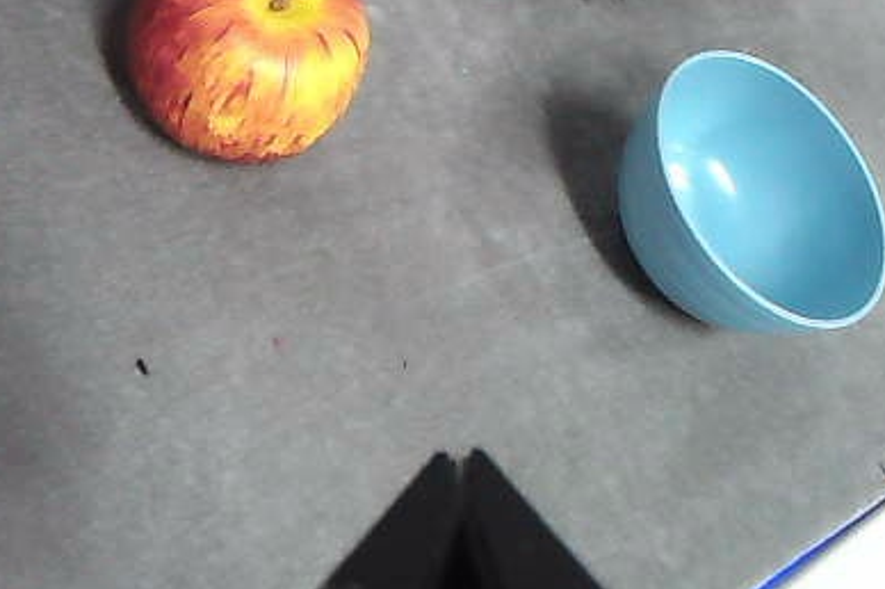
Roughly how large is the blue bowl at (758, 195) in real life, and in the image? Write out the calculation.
True span ≈ 11.6 cm
Edge pixels: (616, 191), (877, 191)
Span in the image = 877 − 616 = 261 px
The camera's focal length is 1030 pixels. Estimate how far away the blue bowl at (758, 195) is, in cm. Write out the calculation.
Distance from the camera = focal length × true span / span in the image = 1030 × 11.6 / 261 = 45.8 cm
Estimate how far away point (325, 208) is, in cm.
36.7
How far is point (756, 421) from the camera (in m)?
0.430
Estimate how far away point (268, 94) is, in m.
0.308
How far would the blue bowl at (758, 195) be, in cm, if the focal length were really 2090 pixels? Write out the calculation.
Distance from the camera = focal length × true span / span in the image = 2090 × 11.6 / 261 = 92.9 cm
